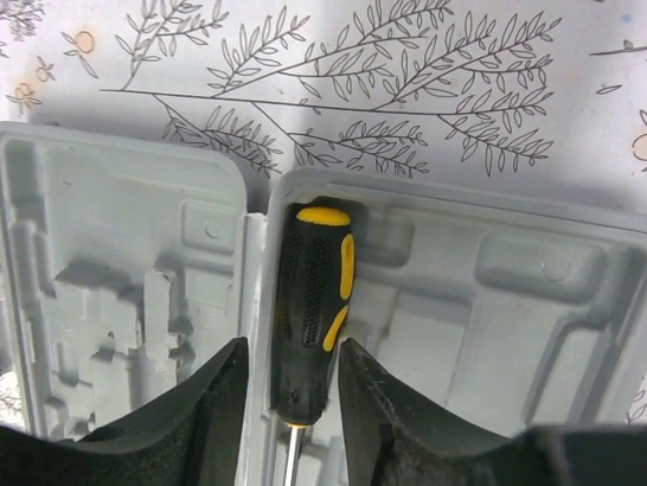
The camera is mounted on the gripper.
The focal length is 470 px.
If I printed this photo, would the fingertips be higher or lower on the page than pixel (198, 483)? Higher
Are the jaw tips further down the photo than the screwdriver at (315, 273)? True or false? True
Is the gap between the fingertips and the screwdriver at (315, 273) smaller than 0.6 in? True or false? False
